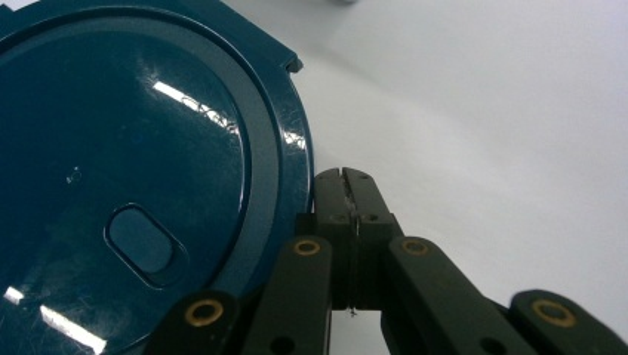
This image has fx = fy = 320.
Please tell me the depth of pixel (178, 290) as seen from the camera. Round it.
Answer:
Somewhere near 11 cm.
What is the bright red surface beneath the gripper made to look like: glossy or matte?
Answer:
The surface is white, not red.
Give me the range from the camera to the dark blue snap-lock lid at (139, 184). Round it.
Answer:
Estimated at 13 cm.
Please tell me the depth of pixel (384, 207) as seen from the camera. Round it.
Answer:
9 cm from the camera.
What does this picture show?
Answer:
A black gripper points at the edge of a shiny dark blue, rounded plastic object that looks like a lid, on a white surface.
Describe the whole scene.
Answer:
A glossy dark blue plastic piece with a rounded rim and a raised oval tab fills the left side, with bright light reflections on it. Black gripper fingers with brass-coloured rings reach up from the bottom, their closed tips beside the blue rim. The rest of the view is mostly a plain white surface, with a small dark bit of something at the top edge.
